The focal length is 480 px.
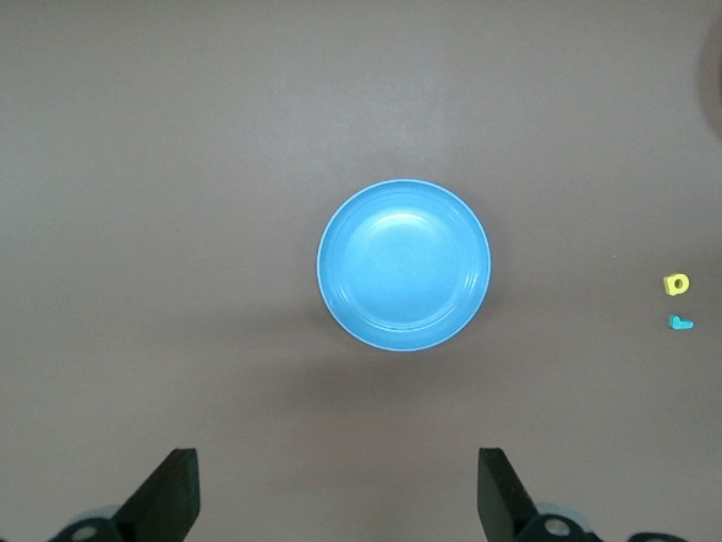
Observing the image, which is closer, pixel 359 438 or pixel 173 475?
pixel 173 475

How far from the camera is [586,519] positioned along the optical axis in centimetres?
60.0

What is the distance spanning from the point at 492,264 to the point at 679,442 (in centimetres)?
33.6

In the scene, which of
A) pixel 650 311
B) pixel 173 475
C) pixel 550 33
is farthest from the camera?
pixel 650 311

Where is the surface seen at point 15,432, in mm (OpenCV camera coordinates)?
(-435, 203, 596)

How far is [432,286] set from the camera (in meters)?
0.561

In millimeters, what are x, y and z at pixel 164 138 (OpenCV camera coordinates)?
(-225, -151, 547)

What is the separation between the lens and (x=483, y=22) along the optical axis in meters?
0.525

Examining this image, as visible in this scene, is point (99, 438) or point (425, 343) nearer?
point (425, 343)

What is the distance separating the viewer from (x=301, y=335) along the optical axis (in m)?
0.575

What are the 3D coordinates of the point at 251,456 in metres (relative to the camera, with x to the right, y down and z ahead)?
(-0.138, 0.235, 0.596)

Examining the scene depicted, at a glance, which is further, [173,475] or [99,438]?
[99,438]

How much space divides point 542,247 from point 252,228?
343mm

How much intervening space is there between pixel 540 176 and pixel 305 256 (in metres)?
0.289

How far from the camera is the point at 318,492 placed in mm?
601

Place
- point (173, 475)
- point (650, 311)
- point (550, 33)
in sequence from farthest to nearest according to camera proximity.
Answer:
point (650, 311) > point (550, 33) > point (173, 475)

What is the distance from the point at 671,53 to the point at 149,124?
594 mm

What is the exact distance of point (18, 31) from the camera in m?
0.534

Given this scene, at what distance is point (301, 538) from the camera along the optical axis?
610 millimetres

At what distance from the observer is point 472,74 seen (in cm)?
53.2

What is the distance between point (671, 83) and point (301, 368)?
541 mm

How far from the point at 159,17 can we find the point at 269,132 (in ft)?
0.563

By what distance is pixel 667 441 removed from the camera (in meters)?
0.586
